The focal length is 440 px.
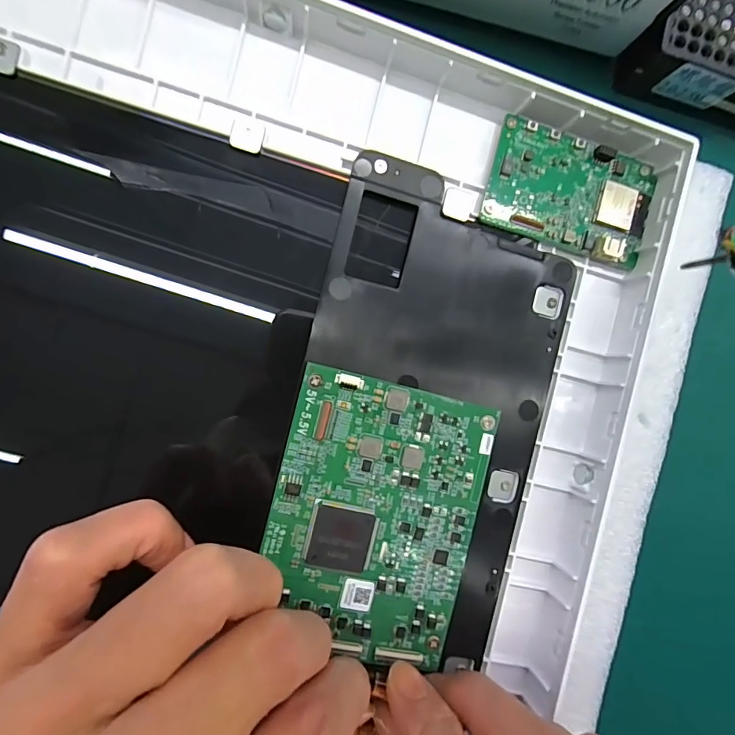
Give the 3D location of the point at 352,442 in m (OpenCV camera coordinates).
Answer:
(-0.005, 0.025, 0.148)

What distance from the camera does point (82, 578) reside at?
95 millimetres

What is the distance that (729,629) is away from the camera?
1.607 feet

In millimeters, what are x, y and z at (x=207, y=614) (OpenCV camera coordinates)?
(-34, 53, 95)

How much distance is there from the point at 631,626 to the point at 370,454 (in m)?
0.679

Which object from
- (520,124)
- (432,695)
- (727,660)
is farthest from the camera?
(727,660)

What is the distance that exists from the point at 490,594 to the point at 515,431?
6.0cm

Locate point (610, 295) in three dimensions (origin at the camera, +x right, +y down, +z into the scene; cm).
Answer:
(9.6, -2.9, 17.5)

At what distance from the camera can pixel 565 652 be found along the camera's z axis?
0.157m

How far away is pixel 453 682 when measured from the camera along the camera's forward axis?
5.52 inches

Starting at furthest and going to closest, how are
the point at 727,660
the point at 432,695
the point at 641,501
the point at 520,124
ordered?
1. the point at 727,660
2. the point at 641,501
3. the point at 520,124
4. the point at 432,695

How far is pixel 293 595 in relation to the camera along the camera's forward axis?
0.147 m

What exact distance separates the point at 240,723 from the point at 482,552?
9.8 centimetres

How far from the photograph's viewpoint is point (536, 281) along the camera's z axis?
161 millimetres

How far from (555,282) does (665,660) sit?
0.664m

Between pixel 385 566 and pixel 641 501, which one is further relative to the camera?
pixel 641 501

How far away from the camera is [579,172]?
16.3 cm

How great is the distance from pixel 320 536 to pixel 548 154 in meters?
0.157

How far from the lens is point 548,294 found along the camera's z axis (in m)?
0.164

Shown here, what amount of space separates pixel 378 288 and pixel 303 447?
60mm

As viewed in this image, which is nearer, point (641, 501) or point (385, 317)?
point (385, 317)

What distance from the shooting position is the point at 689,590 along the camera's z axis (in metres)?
0.546
